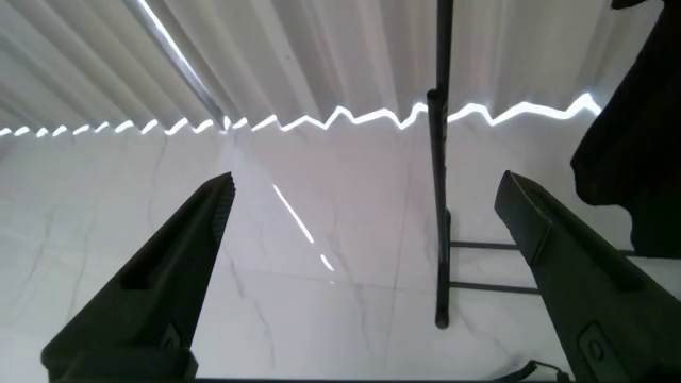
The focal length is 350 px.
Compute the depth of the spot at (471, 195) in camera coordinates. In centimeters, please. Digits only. 122.6
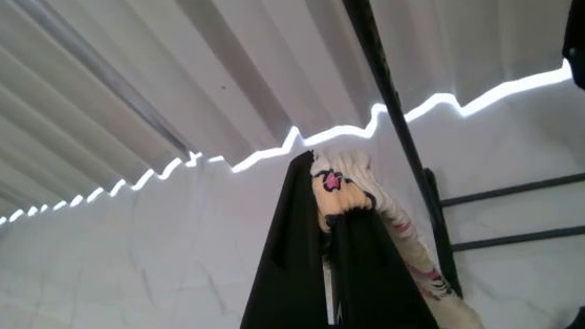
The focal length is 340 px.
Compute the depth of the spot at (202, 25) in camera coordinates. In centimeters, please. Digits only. 104.9
